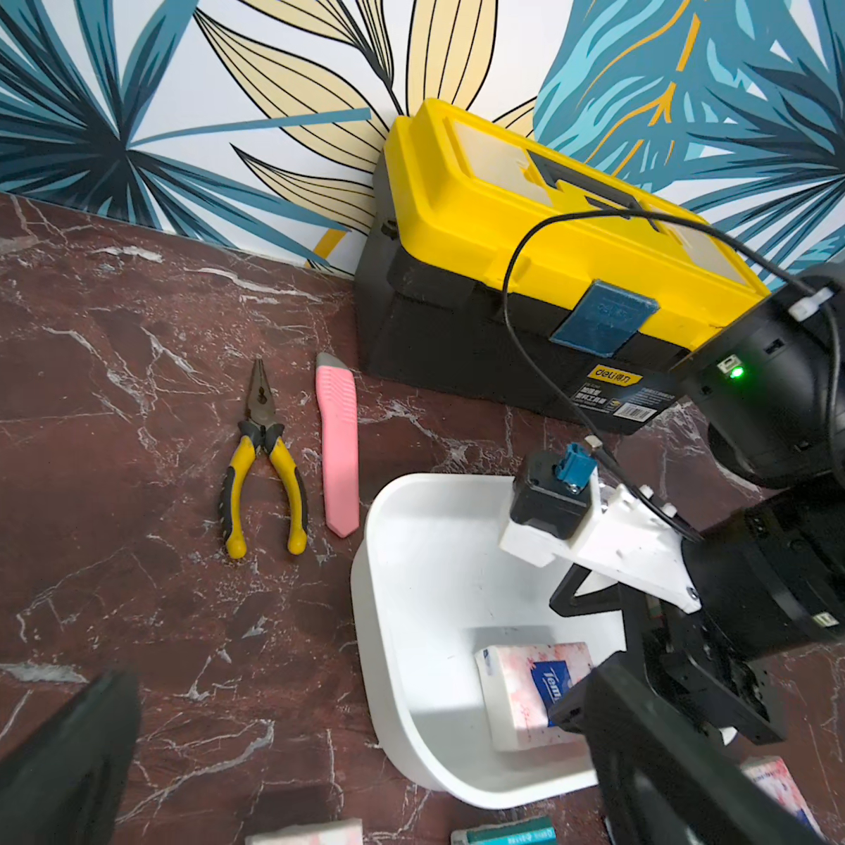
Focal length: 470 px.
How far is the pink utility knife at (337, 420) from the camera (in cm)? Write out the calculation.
True span ≈ 15.1 cm
Edge pixels: (333, 356), (346, 536)
Apparent span = sqrt((346 - 333)^2 + (536 - 356)^2) = 180 px
Depth = focal length * true span / apparent span = 470 * 15.1 / 180 = 39.4 cm
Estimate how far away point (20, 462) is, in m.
0.287
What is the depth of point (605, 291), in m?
0.358
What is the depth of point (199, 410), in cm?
35.4
